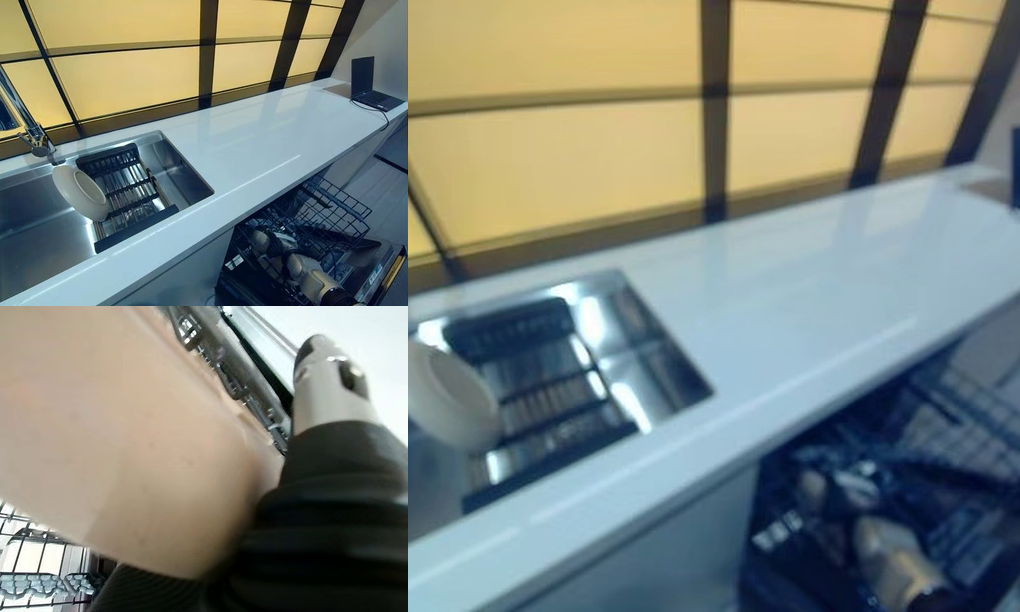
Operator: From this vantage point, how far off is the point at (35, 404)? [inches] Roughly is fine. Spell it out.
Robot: two inches
